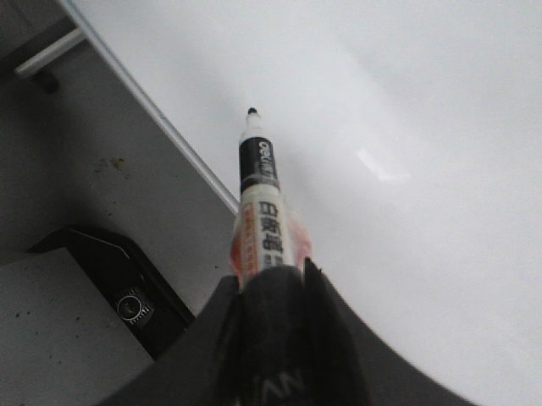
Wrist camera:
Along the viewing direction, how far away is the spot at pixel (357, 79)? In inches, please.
11.4 inches.

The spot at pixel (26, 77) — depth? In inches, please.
45.2 inches.

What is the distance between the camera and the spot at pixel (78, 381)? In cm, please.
65.1 centimetres.

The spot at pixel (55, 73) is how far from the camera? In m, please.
1.185 metres.

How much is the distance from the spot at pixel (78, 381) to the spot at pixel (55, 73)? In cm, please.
88.1 centimetres.

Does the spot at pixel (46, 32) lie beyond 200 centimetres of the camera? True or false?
False.

